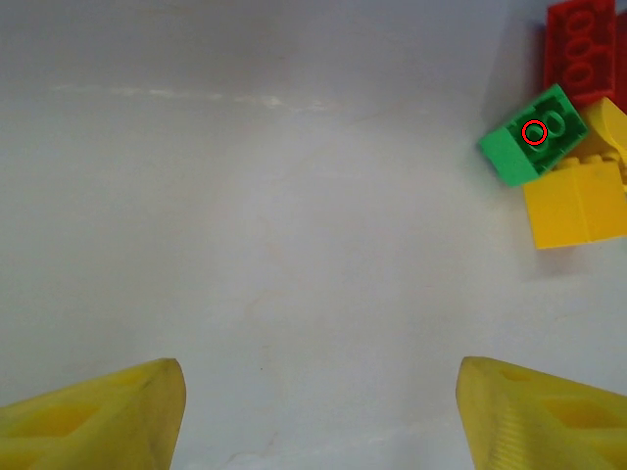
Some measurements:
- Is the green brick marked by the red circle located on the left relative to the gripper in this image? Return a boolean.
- False
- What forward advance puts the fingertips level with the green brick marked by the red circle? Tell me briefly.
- Around 13.3 centimeters to go.
